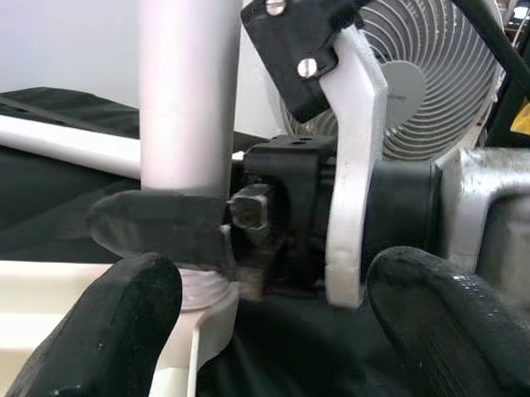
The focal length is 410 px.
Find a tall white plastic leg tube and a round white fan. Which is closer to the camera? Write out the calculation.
Tall white plastic leg tube: at (189, 39), depth ≈ 12.5 cm
Round white fan: at (441, 70), depth ≈ 39.8 cm
Comparison: 12.5 < 39.8
Answer: tall white plastic leg tube
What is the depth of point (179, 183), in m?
0.141
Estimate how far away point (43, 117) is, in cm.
40.2
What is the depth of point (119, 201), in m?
0.134
